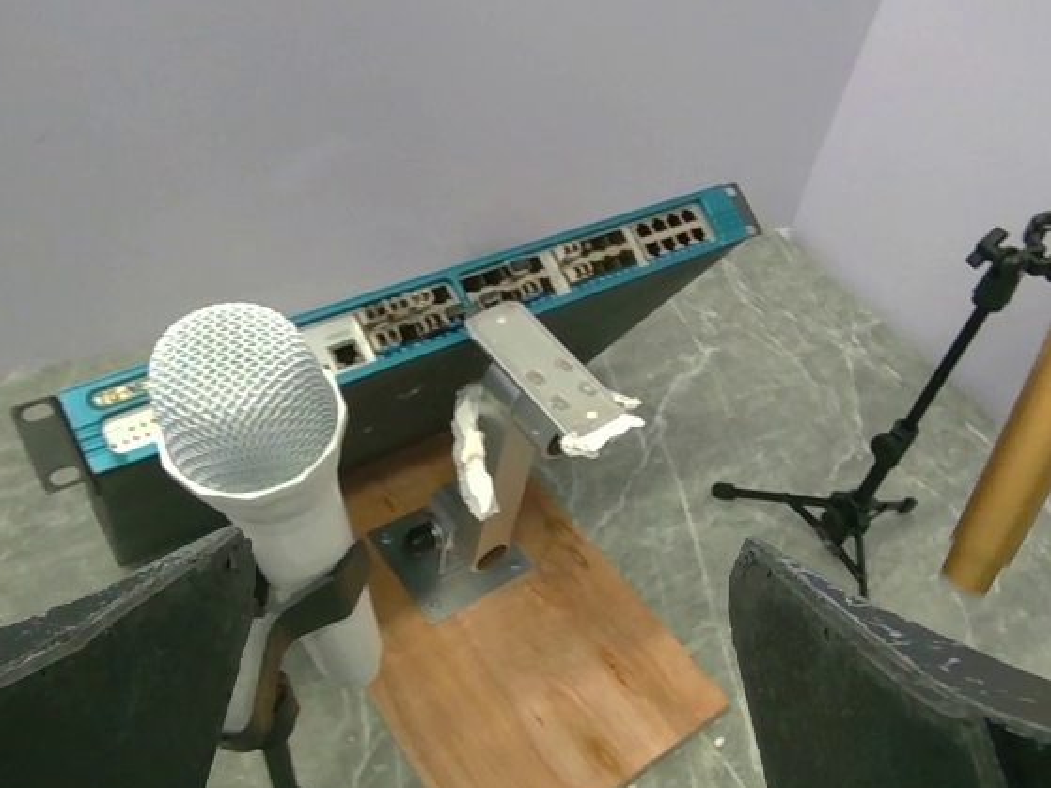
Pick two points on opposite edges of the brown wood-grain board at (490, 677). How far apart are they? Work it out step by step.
True size ≈ 21.6 cm
Edges: (401, 742), (625, 582)
Apparent size = √((625 - 401)² + (742 - 582)²) = 275 px
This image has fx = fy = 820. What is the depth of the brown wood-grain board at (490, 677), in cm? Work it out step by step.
Depth = focal length · true size / apparent size = 820 · 21.6 / 275 = 64.4 cm
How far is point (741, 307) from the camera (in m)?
0.97
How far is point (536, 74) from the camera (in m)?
0.80
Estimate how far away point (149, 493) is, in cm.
44.2
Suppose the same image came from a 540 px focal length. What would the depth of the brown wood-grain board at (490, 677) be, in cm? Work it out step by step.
Depth = focal length · true size / apparent size = 540 · 21.6 / 275 = 42.4 cm
